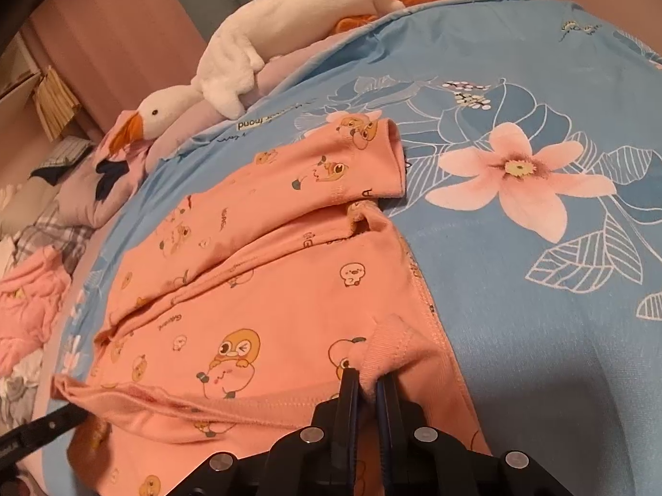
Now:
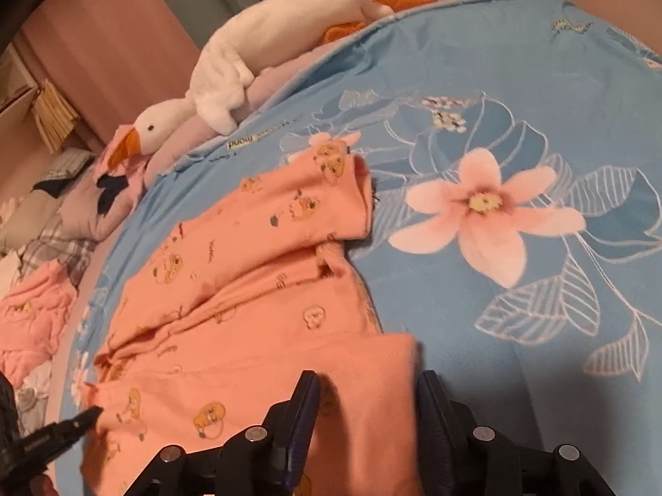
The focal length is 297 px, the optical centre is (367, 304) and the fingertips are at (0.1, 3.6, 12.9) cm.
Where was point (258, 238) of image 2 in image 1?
[279, 201]
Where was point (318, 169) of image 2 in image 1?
[347, 134]
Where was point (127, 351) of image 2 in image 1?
[127, 325]
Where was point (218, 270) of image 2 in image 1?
[234, 232]
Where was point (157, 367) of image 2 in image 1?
[157, 340]
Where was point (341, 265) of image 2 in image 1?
[381, 218]
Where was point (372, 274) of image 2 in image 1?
[411, 230]
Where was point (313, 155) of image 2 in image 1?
[335, 126]
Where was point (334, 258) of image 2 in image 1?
[372, 212]
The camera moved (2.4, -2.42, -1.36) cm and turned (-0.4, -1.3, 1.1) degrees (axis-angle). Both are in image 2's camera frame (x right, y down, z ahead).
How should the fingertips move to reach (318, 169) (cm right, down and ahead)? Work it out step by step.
Match in image 1: (347, 134)
Lens distortion: too large to triangulate
Depth ~ 20.6 cm
Right of the camera ~ -3.7 cm
Down from the camera ~ -10.2 cm
From the fingertips = (right, down, depth) - fingertips = (-3.7, -10.2, 20.6) - (0.1, 3.6, 12.9) = (-3.8, -13.8, 7.7) cm
Between the fingers? no
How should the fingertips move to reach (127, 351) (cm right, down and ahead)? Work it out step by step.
Match in image 1: (127, 325)
Lens distortion: too large to triangulate
Depth ~ 23.0 cm
Right of the camera ~ -24.8 cm
Down from the camera ~ 4.8 cm
From the fingertips = (right, down, depth) - fingertips = (-24.8, 4.8, 23.0) - (0.1, 3.6, 12.9) = (-24.9, 1.2, 10.1) cm
Between the fingers? no
